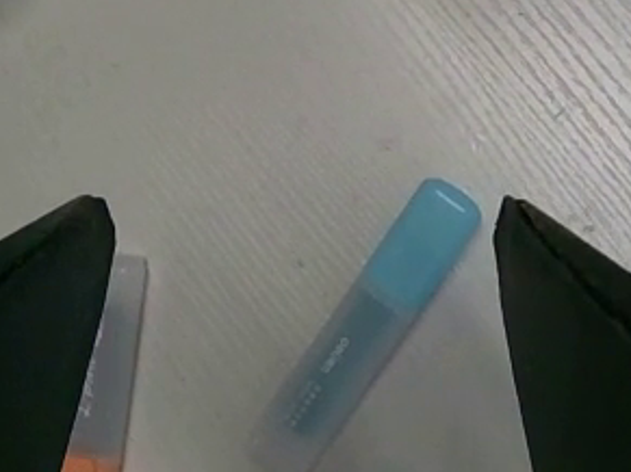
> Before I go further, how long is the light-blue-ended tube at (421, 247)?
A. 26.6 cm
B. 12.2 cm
B. 12.2 cm
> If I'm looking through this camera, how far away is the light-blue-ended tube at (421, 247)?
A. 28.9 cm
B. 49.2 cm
A. 28.9 cm
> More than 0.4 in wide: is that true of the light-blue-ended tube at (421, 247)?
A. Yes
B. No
A. Yes
